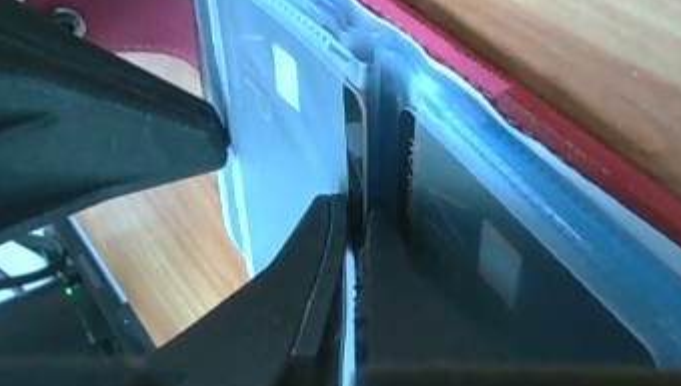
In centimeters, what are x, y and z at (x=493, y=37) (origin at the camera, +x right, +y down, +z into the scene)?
(2.1, -2.1, 11.6)

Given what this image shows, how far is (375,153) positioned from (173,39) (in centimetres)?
9.7

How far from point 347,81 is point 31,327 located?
40.2cm

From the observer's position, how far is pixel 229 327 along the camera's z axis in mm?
91

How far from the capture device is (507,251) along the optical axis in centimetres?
12.1

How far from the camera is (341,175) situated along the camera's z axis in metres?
0.153

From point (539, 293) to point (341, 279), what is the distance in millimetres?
28

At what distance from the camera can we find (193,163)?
0.633 ft

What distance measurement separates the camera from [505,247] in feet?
0.395

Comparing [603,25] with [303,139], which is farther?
[303,139]

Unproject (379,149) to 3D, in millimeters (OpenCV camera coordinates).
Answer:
(7, -7, 140)

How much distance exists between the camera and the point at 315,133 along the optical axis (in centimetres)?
15.6

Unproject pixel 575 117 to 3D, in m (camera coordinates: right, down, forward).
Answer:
(0.030, -0.010, 0.108)

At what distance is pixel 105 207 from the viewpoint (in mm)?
424

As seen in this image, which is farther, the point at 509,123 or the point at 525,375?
the point at 509,123

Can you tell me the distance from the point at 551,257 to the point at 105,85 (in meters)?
0.109

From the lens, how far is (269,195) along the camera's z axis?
189 millimetres

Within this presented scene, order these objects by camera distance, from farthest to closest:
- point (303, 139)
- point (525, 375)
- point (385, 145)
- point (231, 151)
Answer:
point (231, 151) > point (303, 139) > point (385, 145) > point (525, 375)

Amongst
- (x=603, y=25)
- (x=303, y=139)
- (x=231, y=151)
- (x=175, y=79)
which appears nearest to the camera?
(x=603, y=25)

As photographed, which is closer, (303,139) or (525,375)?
(525,375)

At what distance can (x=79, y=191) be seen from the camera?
0.647 feet

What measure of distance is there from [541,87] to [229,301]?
0.048 metres
